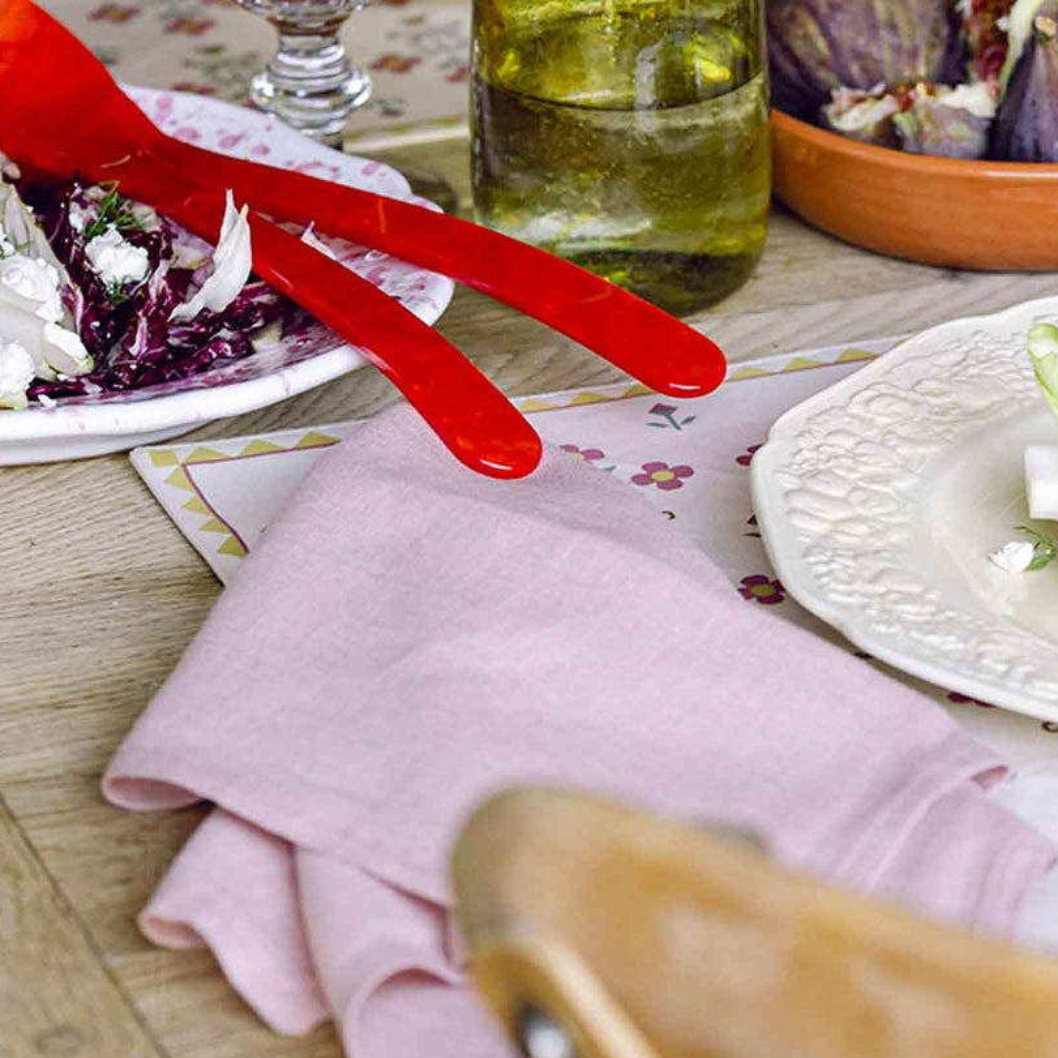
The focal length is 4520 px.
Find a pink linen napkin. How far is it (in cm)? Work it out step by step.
Pixel: (497, 697)
Endpoints: (114, 763), (999, 763)
Size in pixels = 999 - 114 = 885 px
Physical size ~ 18.8 cm
Distance = focal length * physical size / size in pixels = 4520 * 18.8 / 885 = 96.0 cm
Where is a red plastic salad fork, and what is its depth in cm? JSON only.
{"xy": [180, 178], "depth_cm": 116.5}
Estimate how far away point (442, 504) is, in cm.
101.6
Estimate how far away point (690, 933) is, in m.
0.752
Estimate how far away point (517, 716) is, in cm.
96.0
